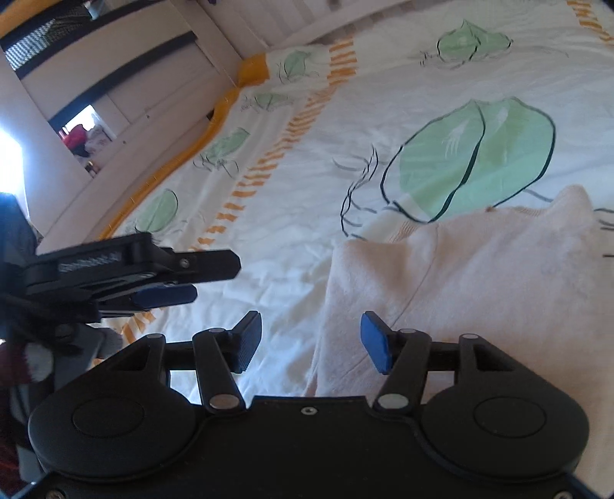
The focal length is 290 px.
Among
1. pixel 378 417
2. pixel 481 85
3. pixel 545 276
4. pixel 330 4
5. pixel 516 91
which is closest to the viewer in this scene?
pixel 378 417

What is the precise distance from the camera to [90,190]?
2.139ft

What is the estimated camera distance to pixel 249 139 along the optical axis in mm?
689

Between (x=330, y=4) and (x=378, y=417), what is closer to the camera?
(x=378, y=417)

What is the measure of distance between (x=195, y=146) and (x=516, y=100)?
867 mm

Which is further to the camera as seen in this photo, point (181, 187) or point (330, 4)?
point (330, 4)

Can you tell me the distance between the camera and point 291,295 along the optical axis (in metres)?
0.276

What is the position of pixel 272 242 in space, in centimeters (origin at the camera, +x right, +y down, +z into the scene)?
(-4.9, -1.1, 36.7)

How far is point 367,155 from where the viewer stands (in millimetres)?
399

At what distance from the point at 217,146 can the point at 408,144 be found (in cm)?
55.2

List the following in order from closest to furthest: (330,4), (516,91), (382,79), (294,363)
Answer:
(294,363), (516,91), (382,79), (330,4)

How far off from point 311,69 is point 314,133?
452 mm

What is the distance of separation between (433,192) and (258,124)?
1.970ft

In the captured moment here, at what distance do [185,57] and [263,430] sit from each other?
1267 millimetres

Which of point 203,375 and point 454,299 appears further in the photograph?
point 454,299

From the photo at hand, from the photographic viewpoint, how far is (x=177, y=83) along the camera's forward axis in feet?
2.865

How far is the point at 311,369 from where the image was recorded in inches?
8.00

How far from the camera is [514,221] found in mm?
183

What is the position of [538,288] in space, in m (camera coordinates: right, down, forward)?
(0.148, 0.024, 0.141)

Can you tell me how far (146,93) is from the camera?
0.786 m

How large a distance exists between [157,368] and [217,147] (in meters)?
0.754

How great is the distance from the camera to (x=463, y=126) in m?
0.319

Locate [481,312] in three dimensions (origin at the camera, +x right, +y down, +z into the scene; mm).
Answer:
(110, 39, 158)
